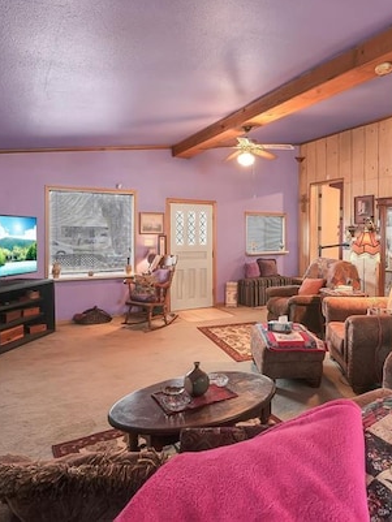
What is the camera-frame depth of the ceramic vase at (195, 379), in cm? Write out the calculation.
Edges: (197, 361), (197, 397)
True size parallel to the image plane ≈ 20.1 cm
Size in pixels = 397 − 361 = 36 px
Focal length ≈ 390 px
Distance = focal length × true size ÷ size in pixels = 390 × 20.1 ÷ 36 = 217.8 cm
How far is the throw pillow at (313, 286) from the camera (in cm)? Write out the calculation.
Edges: (299, 286), (323, 286)
True size parallel to the image plane ≈ 30.9 cm
Size in pixels = 323 − 299 = 24 px
Distance = focal length × true size ÷ size in pixels = 390 × 30.9 ÷ 24 = 502.1 cm
